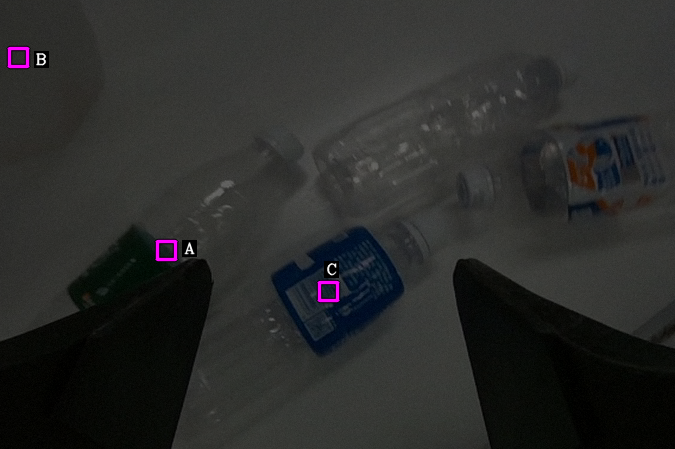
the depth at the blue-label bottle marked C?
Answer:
0.277 m
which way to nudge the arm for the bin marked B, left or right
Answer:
left
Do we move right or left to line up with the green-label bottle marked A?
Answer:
left
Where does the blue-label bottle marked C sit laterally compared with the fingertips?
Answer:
0.005 m left
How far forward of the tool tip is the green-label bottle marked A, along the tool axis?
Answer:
0.083 m
